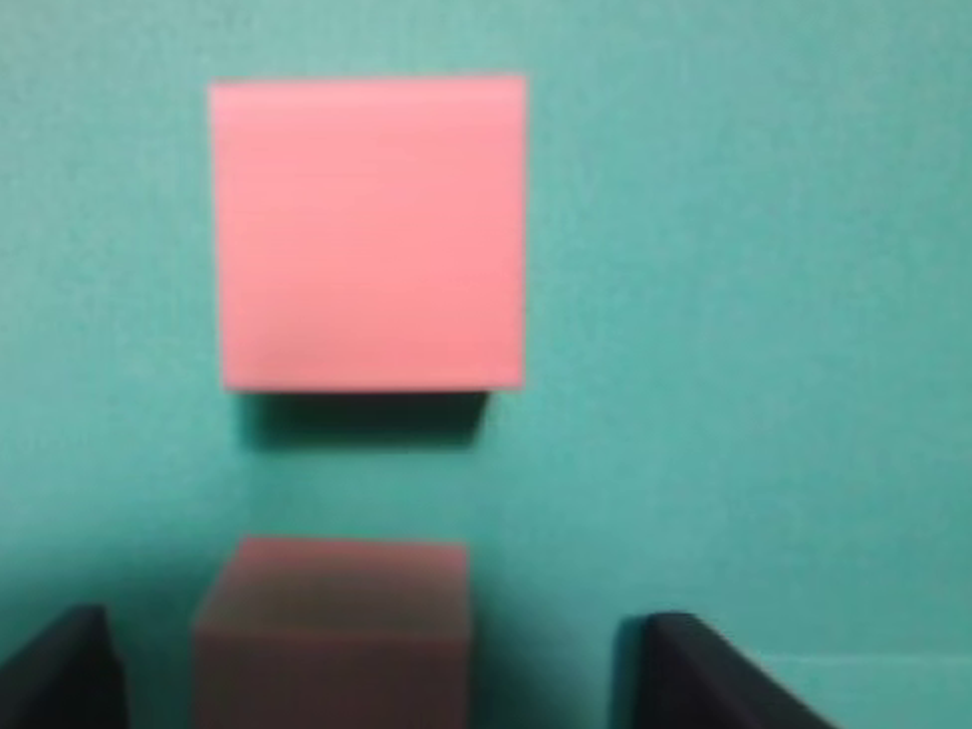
Operator: gripper aperture needed for the pink cube at pixel (371, 194)?
Robot: About 3.0 cm
Operator: Compute the depth of the pink cube at pixel (371, 194) in camera coordinates.
Robot: About 9.5 cm
